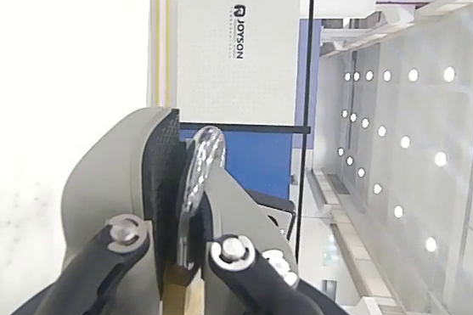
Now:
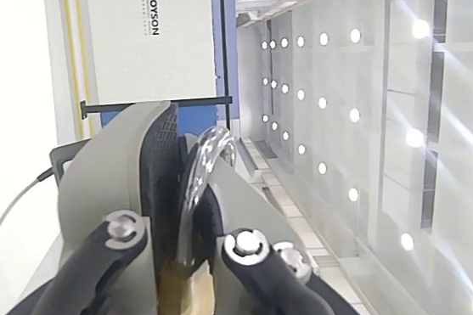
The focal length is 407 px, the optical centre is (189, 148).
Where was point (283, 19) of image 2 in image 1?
[370, 51]
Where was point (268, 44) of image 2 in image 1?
[352, 76]
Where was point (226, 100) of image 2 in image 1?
[303, 130]
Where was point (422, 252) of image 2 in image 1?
out of view
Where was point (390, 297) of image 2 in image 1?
out of view
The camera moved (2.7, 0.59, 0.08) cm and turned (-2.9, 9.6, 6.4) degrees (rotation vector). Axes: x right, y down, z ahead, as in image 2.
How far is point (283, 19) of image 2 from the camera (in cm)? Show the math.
Match in image 1: (370, 51)
Lens distortion: small
Without the rotation = (370, 51) rotated by (2.9, -9.6, -6.4) degrees = (283, 20)
Disparity in y = 20 - 19 = 1 px, too small to triangulate
Depth by eye: about 769.0 cm
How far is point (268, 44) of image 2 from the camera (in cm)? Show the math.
Match in image 1: (352, 76)
Lens distortion: small
Without the rotation = (352, 76) rotated by (2.9, -9.6, -6.4) degrees = (269, 45)
Disparity in x = 269 - 268 = 1 px, too small to triangulate
Depth by eye: about 780.6 cm
